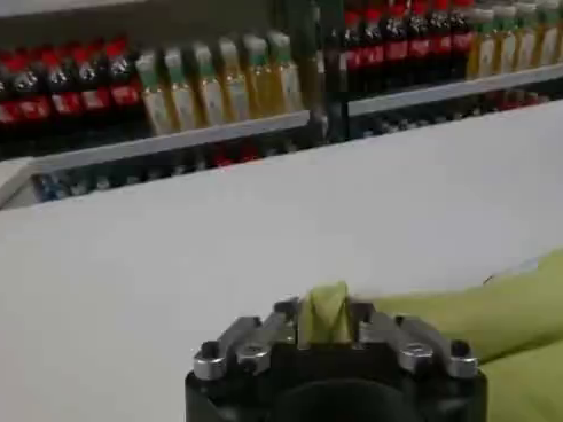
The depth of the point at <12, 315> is 329 millimetres.
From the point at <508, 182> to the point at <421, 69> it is 804 millimetres.
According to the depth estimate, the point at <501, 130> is 578 millimetres from the camera.
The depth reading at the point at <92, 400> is 241 millimetres.
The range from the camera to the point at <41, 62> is 942 millimetres.
